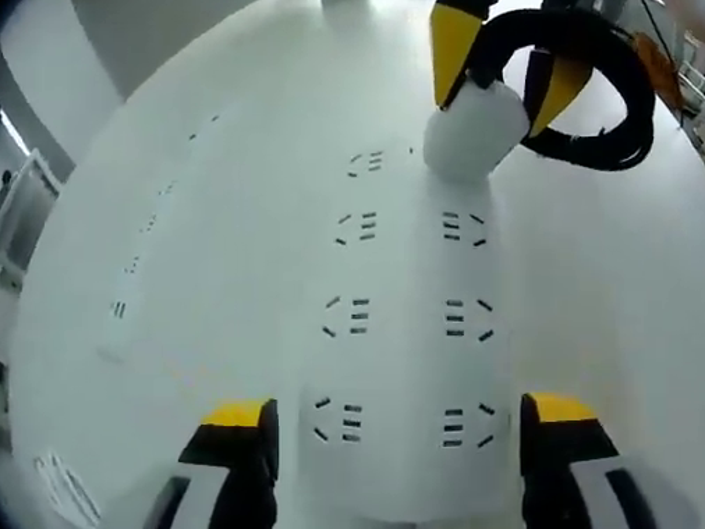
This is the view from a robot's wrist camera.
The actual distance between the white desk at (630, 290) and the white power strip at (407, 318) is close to 0.150 m.
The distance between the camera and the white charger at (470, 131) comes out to 0.116 m.
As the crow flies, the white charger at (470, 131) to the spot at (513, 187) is 0.078 m.
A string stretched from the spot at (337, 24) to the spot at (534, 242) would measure 0.484 m.
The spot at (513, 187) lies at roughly 0.171 m from the camera.
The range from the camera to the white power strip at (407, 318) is 0.119 m.
